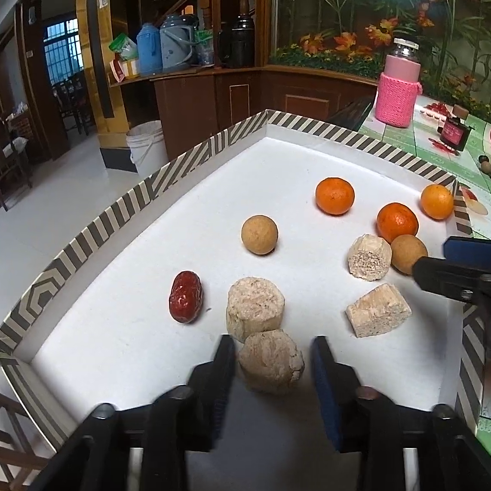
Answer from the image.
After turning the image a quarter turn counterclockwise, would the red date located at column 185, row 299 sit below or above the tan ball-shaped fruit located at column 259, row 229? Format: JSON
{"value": "below"}
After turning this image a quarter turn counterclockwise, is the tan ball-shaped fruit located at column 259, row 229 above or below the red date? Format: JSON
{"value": "above"}
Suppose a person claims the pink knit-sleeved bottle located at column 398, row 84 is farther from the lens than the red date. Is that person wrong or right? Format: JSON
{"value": "right"}
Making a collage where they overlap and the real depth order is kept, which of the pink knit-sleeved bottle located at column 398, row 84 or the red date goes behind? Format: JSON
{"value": "the pink knit-sleeved bottle"}
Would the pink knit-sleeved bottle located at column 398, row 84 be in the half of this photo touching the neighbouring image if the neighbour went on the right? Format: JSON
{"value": "yes"}
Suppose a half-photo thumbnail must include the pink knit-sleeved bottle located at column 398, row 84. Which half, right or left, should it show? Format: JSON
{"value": "right"}
